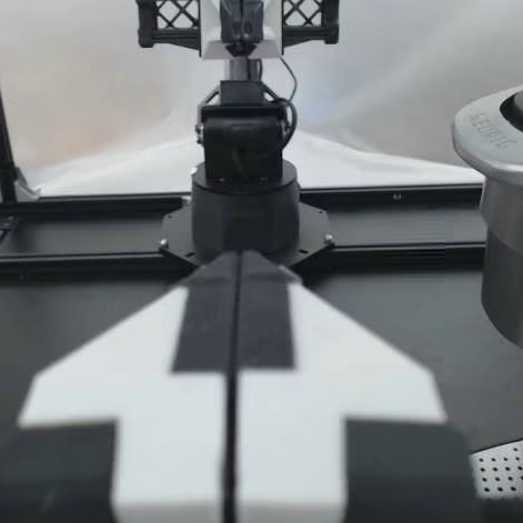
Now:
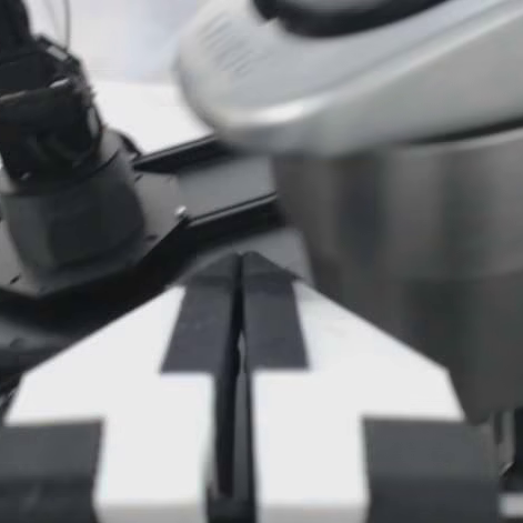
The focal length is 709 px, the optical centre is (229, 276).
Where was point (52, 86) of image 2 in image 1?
[266, 117]
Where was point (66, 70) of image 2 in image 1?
[278, 107]
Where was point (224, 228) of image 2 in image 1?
[360, 260]
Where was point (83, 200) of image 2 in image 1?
[261, 208]
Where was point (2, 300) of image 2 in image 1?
[173, 268]
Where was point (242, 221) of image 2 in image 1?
[375, 258]
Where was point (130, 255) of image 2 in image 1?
[283, 260]
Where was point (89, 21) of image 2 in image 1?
[279, 71]
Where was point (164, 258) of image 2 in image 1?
[307, 270]
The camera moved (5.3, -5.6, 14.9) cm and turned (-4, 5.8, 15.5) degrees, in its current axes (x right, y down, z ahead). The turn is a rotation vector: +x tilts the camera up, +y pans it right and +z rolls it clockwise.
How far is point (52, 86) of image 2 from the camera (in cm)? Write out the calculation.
Match in image 1: (266, 117)
Lens distortion: small
With the camera's turn undone = (266, 117) rotated by (4, -5.8, -15.5) degrees = (143, 70)
Parallax in x = 143 - 52 = 91 px
Pixels from centre = 143 - 229 = -86 px
Depth = (focal length * move right - pixels from centre * move ahead) / parallax = (709 * 5.3 - (-86) * 14.9) / 91 = (3757.7 - (-1281.4)) / 91 = 5039.1 / 91 = 55.4 cm
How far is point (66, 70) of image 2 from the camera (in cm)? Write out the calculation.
Match in image 1: (278, 107)
Lens distortion: small
With the camera's turn undone = (278, 107) rotated by (4, -5.8, -15.5) degrees = (153, 57)
Parallax in x = 153 - 66 = 87 px
Pixels from centre = 153 - 229 = -76 px
Depth = (focal length * move right - pixels from centre * move ahead) / parallax = (709 * 5.3 - (-76) * 14.9) / 87 = (3757.7 - (-1132.4)) / 87 = 4890.1 / 87 = 56.2 cm
